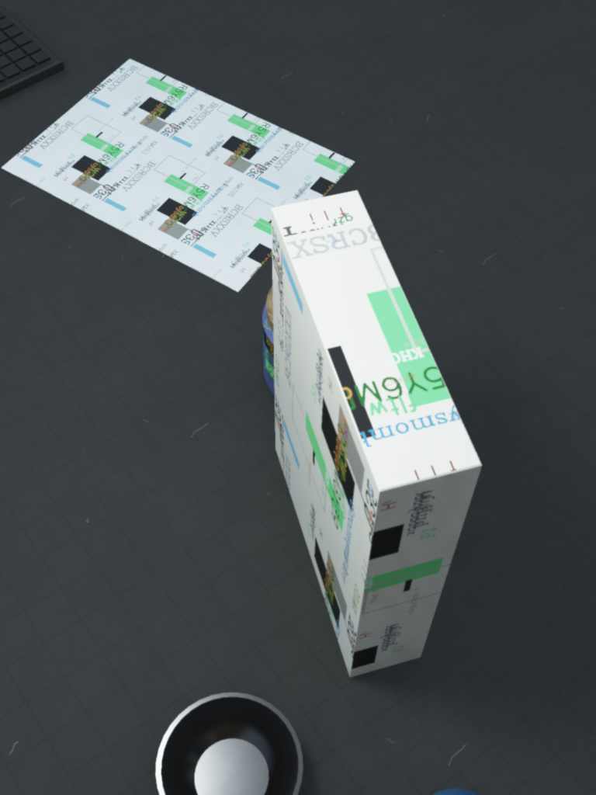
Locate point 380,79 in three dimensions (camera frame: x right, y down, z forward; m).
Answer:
(0.092, -0.352, 1.114)

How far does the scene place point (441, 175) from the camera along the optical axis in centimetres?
103.1

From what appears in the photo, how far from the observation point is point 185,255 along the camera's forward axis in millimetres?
967

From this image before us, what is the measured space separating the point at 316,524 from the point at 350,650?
0.092 metres

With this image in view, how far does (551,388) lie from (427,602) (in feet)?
0.997

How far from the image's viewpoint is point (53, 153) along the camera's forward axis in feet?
3.423

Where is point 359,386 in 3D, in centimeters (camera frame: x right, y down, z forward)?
(3.3, -0.6, 53.7)

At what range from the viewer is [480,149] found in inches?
41.46

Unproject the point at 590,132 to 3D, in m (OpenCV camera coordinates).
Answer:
(0.312, -0.282, 1.069)

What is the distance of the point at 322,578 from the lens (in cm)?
75.6

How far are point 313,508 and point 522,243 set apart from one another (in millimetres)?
405

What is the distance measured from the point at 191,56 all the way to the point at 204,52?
16mm

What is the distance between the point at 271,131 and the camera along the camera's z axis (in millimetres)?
1065

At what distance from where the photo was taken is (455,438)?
1.703 ft

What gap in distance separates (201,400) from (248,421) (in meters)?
0.047

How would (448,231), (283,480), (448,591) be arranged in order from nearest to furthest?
(448,591) < (283,480) < (448,231)

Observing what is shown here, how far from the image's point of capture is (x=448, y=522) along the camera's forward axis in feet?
1.832

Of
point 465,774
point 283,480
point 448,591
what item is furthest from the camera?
point 283,480

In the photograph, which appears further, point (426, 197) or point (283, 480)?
point (426, 197)

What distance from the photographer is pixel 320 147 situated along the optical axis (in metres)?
1.052

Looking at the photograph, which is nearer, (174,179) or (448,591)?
(448,591)

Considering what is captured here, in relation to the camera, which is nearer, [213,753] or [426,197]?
[213,753]

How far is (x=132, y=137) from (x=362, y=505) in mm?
642
